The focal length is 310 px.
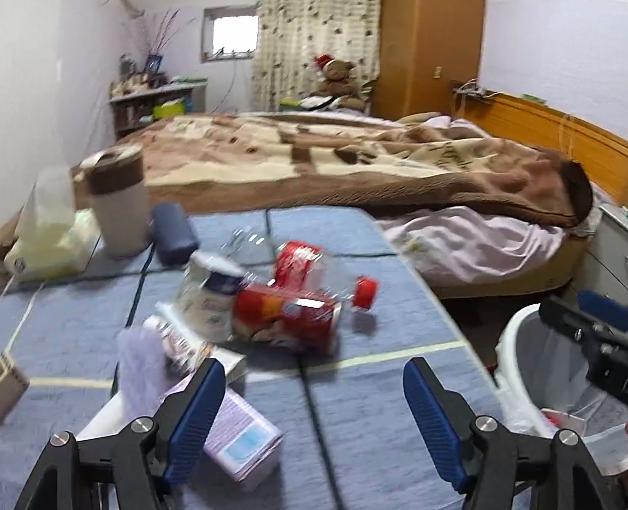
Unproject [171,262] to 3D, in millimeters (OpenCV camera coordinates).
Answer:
(-171, 7, 344)

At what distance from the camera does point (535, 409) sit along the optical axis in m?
0.188

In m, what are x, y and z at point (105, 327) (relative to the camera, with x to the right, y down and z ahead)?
(-0.209, 0.068, 0.253)

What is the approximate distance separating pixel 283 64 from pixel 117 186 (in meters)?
2.436

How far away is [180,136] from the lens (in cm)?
111.9

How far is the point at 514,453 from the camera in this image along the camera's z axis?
5.5 cm

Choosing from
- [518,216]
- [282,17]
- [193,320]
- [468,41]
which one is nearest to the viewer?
[193,320]

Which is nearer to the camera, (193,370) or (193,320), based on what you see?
(193,370)

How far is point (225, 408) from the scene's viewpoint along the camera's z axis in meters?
0.153

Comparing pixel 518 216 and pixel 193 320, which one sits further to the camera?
pixel 518 216

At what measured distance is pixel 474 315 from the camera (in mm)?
996

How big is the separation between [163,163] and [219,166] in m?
0.194

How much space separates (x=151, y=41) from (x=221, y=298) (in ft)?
9.255

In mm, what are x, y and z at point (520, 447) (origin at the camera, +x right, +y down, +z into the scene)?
(58, 52, 59)

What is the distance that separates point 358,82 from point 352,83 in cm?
7.6

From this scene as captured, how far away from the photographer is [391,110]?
209.9 cm

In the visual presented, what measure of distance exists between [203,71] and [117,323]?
265.5cm

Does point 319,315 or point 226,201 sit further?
point 226,201

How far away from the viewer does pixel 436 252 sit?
60.3cm

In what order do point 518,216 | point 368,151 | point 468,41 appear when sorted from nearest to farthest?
point 518,216 → point 368,151 → point 468,41

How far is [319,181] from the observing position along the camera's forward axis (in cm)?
70.6

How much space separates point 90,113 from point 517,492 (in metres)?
2.506

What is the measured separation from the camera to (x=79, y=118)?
4.711ft
